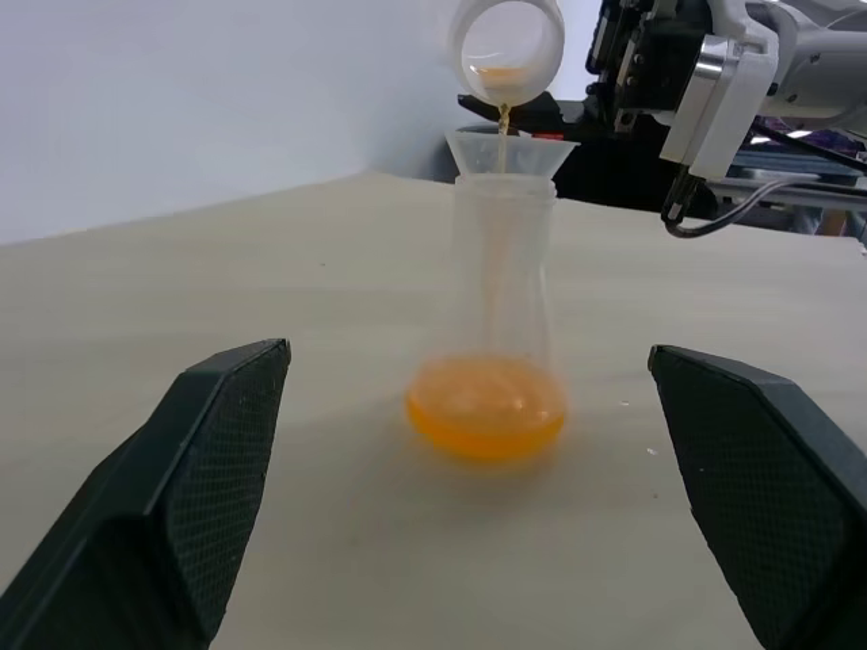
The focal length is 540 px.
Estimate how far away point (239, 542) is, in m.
0.076
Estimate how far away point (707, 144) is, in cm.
20.7
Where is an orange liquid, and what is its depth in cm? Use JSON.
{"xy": [522, 423], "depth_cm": 26.8}
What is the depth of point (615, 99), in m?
0.242
